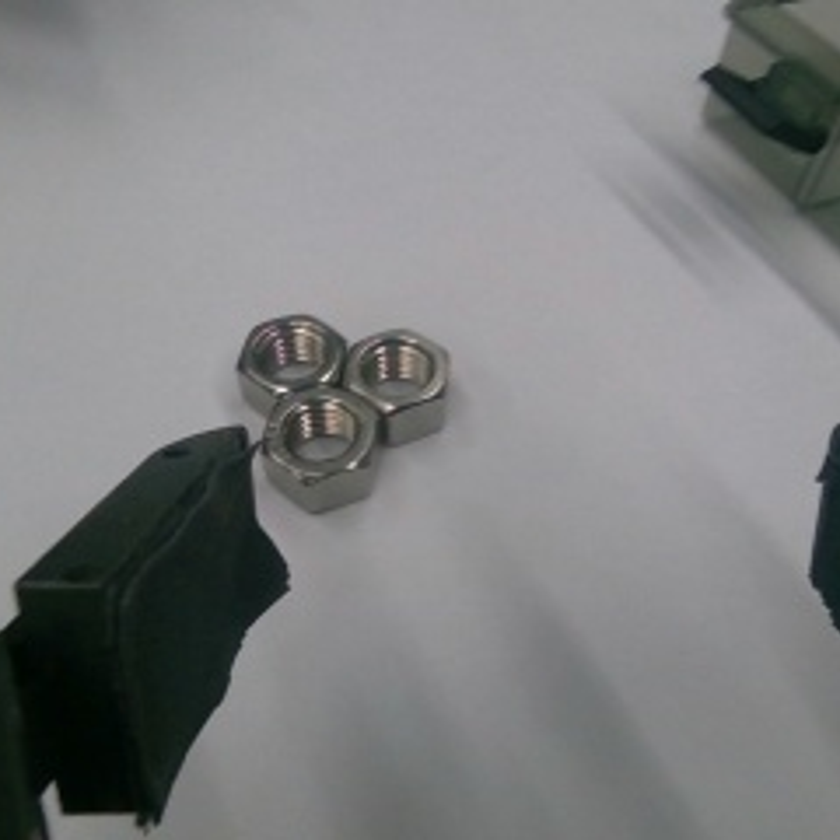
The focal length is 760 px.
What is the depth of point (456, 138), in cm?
22.4
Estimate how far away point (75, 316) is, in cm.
17.3
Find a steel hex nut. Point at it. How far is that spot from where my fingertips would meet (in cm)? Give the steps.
Where the fingertips would meet: at (528, 464), depth ≈ 11.2 cm
Steel hex nut: at (292, 358), depth ≈ 16.4 cm
Forward = object depth − fingertip depth = 16.4 − 11.2 = 5.2 cm
Right of the fingertips ≈ -4.7 cm
Down from the fingertips ≈ -2.0 cm
Distance = √(forward² + right² + down²) = √(5.2² + (-4.7)² + (-2.0)²) = 7.3 cm
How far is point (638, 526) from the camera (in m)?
0.151
